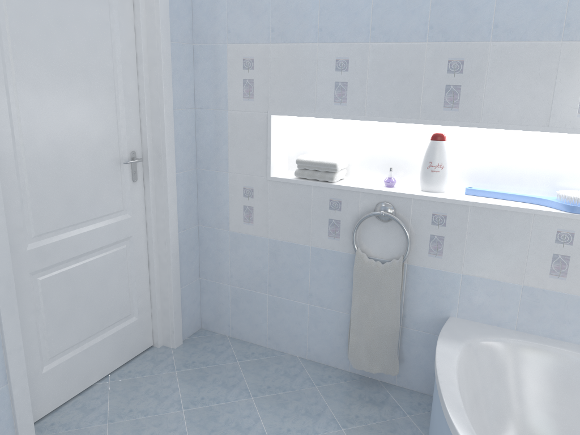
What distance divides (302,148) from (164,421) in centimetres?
151

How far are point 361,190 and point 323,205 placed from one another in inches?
8.8

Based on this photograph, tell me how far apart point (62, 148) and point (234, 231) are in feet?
3.32

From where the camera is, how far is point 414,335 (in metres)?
2.47

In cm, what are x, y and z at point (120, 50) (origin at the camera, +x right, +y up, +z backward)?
(-80, 79, -237)

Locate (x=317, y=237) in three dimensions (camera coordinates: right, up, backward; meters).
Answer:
(0.14, -0.10, -2.58)

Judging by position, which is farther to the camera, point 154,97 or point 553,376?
point 154,97

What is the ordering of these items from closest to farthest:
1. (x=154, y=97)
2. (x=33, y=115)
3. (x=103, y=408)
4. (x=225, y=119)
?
(x=33, y=115) < (x=103, y=408) < (x=154, y=97) < (x=225, y=119)

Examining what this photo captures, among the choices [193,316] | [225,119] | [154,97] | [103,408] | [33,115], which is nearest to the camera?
[33,115]

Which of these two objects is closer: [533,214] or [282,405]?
[533,214]

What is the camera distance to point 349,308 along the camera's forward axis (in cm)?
260

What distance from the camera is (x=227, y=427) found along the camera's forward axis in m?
2.25

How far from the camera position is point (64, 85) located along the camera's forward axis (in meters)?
2.13

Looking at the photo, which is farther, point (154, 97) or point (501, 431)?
point (154, 97)

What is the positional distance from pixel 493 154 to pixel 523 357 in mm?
898

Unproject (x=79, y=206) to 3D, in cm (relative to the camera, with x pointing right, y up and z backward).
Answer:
(-96, 5, -229)

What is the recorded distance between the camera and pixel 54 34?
205cm

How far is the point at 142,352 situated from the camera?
283cm

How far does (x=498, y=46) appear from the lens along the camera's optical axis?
78.9 inches

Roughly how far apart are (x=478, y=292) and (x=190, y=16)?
6.48 ft

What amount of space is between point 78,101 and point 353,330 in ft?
5.50

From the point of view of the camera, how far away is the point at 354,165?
2.61 m

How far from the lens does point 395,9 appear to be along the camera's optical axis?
2.15 meters
